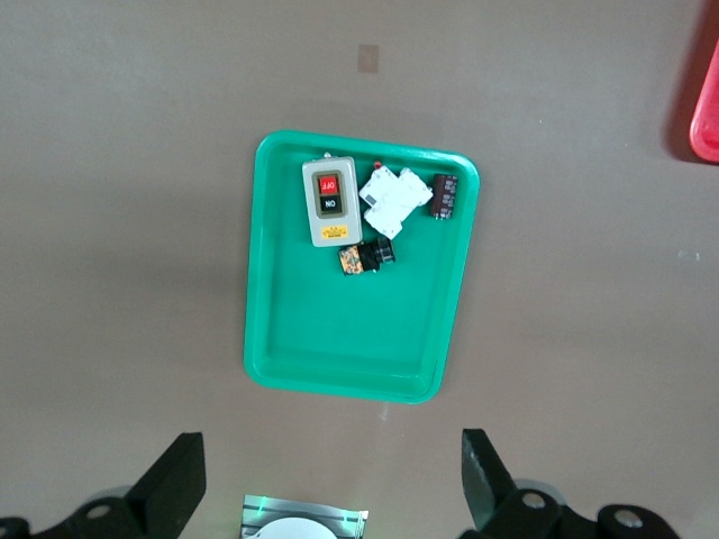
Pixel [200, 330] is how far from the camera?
59.3 cm

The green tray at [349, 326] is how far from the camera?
58.7 cm

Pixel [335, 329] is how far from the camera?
59.0 cm

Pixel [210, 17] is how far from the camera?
48.3 cm

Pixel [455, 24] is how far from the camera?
48.3 cm

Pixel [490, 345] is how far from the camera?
59.5 cm

